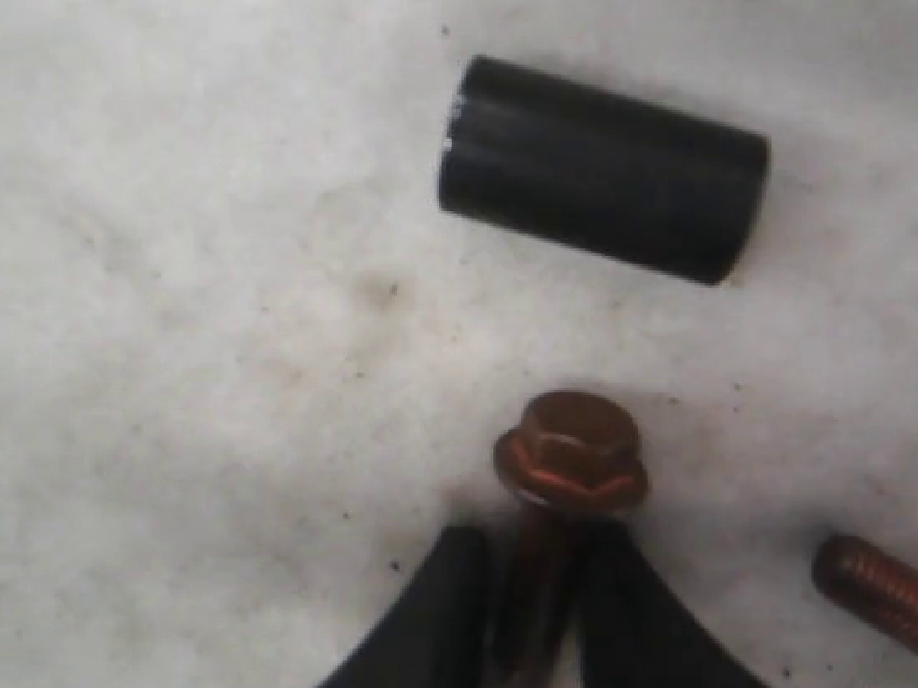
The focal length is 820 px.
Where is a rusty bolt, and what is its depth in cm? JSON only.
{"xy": [568, 451], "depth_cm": 10.2}
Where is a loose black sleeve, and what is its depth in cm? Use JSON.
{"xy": [602, 166], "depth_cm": 8.6}
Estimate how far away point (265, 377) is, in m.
0.11
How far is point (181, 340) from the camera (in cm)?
11.3
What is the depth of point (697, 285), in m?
0.10
